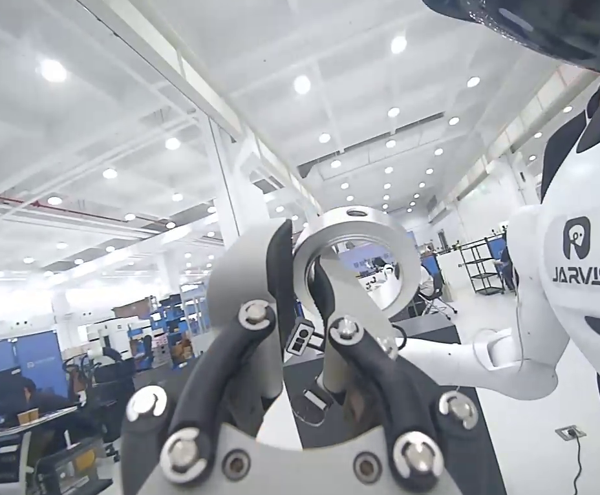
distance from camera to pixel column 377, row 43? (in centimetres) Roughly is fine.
504 centimetres
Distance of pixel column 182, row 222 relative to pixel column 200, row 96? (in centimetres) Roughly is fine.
421 centimetres
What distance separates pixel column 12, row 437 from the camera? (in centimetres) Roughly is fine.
237 centimetres
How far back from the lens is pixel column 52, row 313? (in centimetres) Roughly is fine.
657 centimetres
